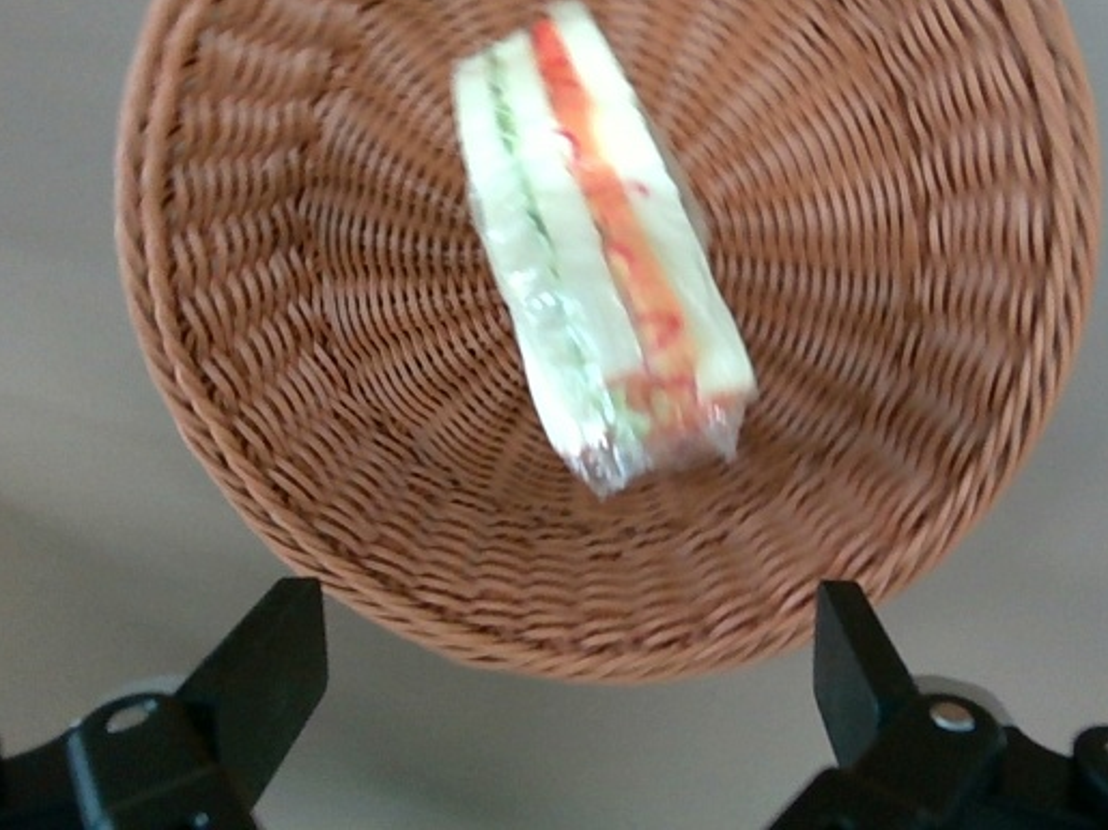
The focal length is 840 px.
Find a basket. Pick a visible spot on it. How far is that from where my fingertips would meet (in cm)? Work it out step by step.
Where the fingertips would meet: at (576, 592), depth ≈ 16.3 cm
Basket: at (840, 33), depth ≈ 27.0 cm
Ahead = object depth − fingertip depth = 27.0 − 16.3 = 10.7 cm
Right of the fingertips ≈ 7.8 cm
Down from the fingertips ≈ -14.7 cm
Total distance = √(ahead² + right² + down²) = √(10.7² + 7.8² + (-14.7)²) = 19.8 cm
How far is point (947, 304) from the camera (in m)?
0.279
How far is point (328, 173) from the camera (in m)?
0.287
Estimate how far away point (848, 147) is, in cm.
28.0
